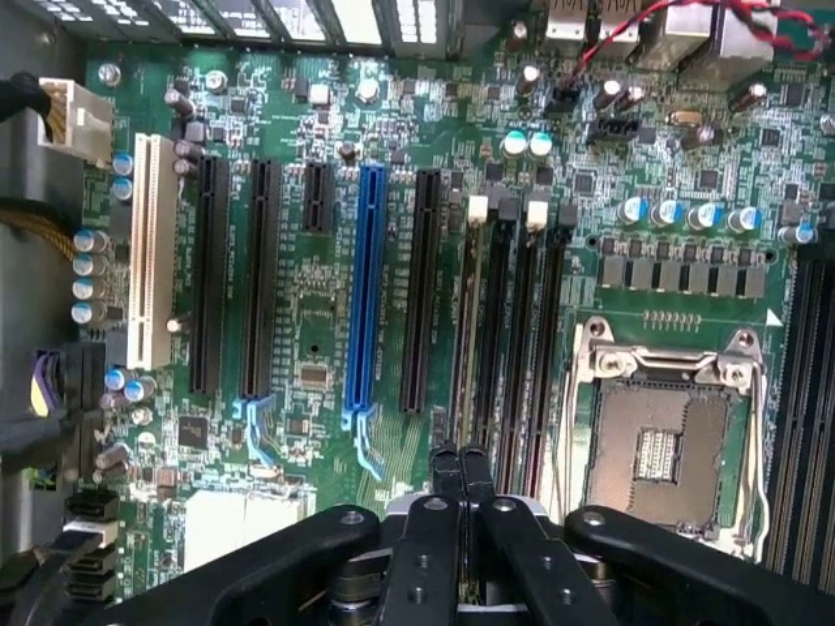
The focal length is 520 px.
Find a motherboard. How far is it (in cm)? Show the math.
Pixel: (367, 261)
Opposite edges: (79, 321), (792, 278)
Span in pixels = √((792 - 79)² + (321 - 278)²) = 714 px
Actual span ≈ 27.0 cm
Distance = focal length × actual span / span in pixels = 520 × 27.0 / 714 = 19.7 cm
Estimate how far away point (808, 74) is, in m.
0.186
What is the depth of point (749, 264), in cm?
19.0
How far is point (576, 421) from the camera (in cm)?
19.6
